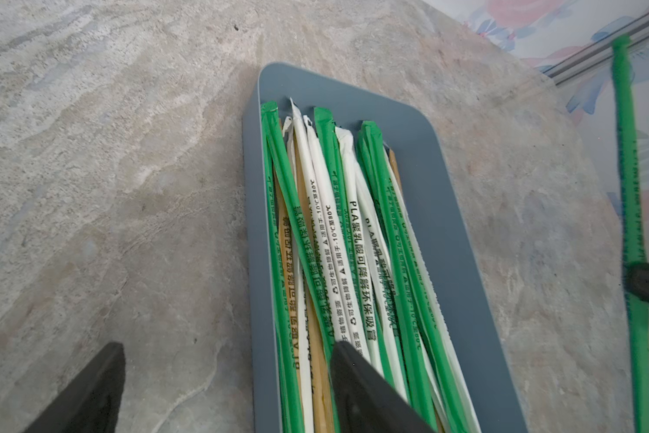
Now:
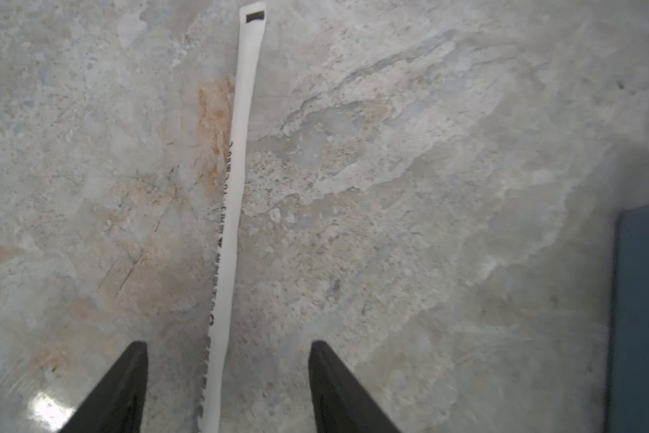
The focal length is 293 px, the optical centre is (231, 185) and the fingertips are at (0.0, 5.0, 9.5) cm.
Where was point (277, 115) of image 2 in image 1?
out of view
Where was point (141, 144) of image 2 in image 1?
out of view
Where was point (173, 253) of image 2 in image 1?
out of view
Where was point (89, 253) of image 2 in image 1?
out of view
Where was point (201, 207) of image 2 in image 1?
out of view
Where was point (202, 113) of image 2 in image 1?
out of view
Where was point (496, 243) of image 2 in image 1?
[149, 155]
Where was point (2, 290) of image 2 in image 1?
out of view
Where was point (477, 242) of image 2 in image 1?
[131, 159]
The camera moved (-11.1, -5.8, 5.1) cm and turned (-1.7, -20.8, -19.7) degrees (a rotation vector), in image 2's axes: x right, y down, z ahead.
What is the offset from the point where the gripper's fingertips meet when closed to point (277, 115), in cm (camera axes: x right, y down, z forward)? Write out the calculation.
Match in image 1: out of view, so can't triangulate
Estimated depth: about 14.7 cm
Right of the camera: about 2.3 cm
Down from the camera: about -3.3 cm
From the fingertips = (right, down, depth) - fingertips = (2.3, -3.3, 14.7) - (0.0, 5.0, 9.5) = (2.3, -8.3, 5.2) cm
Between the fingers? no
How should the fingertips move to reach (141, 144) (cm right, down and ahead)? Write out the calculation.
Match in image 1: out of view, so can't triangulate
Estimated depth: about 13.4 cm
Right of the camera: about -4.1 cm
Down from the camera: about -1.7 cm
From the fingertips = (right, down, depth) - fingertips = (-4.1, -1.7, 13.4) - (0.0, 5.0, 9.5) = (-4.1, -6.7, 3.9) cm
Between the fingers? no
